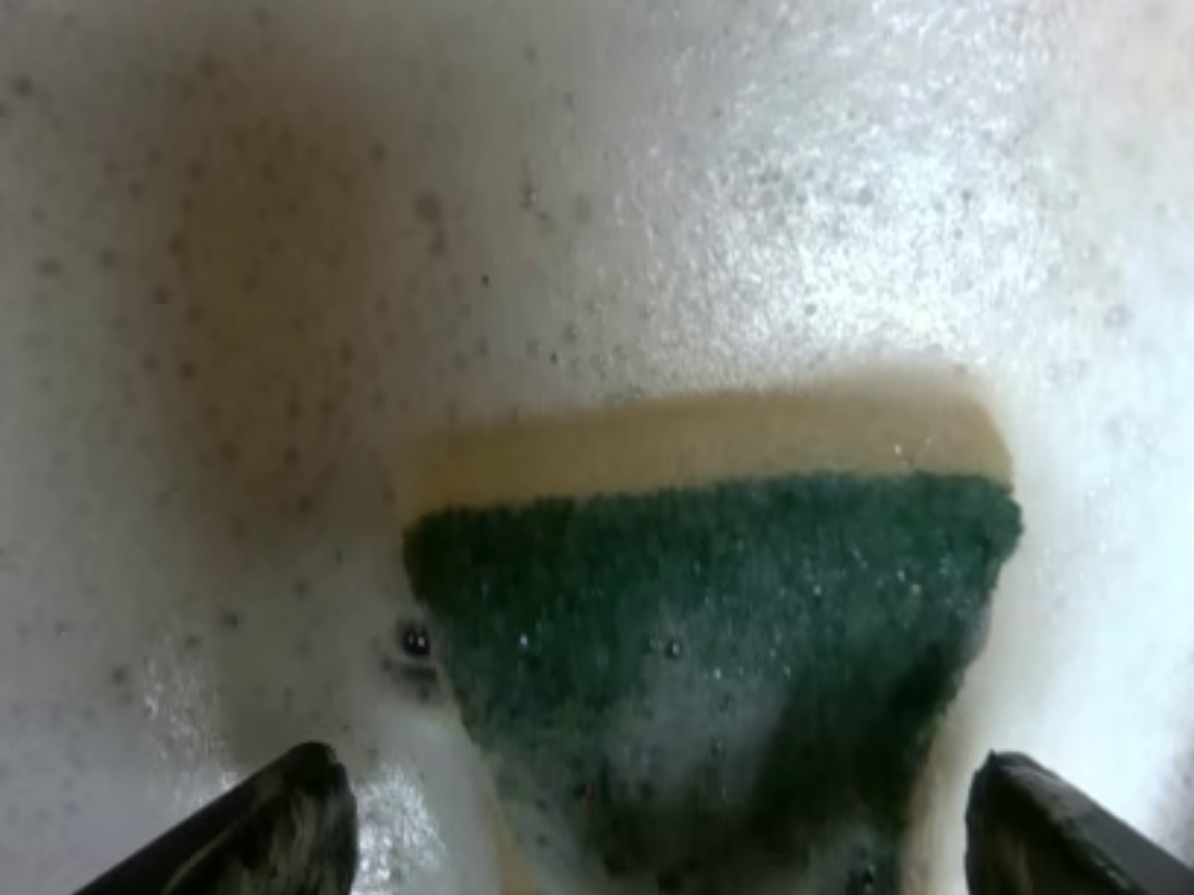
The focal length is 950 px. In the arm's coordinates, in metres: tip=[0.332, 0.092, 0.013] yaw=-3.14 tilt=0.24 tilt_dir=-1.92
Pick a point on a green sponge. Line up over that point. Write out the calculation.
Green sponge: at (718, 633)
Where the gripper would land: (653, 795)
Offset right in the image ≈ 0.006 m
Offset up in the image ≈ 0.019 m
Image right, in the arm's axes = (cos(yaw), sin(yaw)) = (cos(-3.14), sin(-3.14)) = (-1.000, -0.002)
Image up, in the arm's axes = (-sin(yaw), cos(yaw)) = (0.002, -1.000)
Move = offset right × image right + offset up × image up = 0.006 × (-1.000, -0.002) + 0.019 × (0.002, -1.000) = (-0.006, -0.019) m
New position = tip + move = (0.332, 0.092) + (-0.006, -0.019) = (0.326, 0.073) m
Distance to move = √((-0.006)² + (-0.019)²) = 0.01992 m
Lined up before moving (within 0.02 m)? 0.01992 < 0.02, so yes
